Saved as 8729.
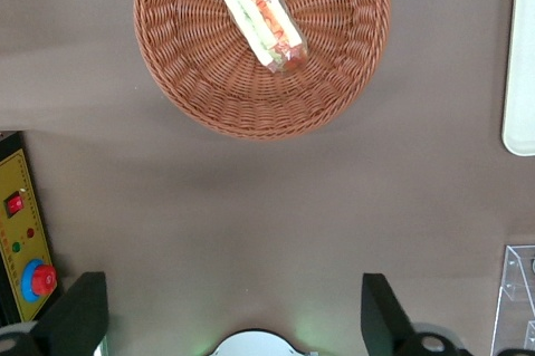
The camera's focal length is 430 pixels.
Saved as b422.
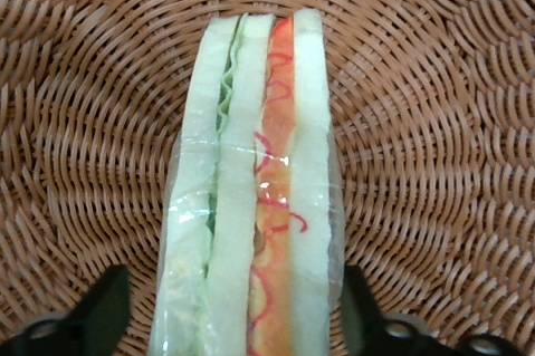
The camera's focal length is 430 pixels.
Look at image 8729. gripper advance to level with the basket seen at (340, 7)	393 mm
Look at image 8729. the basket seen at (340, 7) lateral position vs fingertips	100 mm right
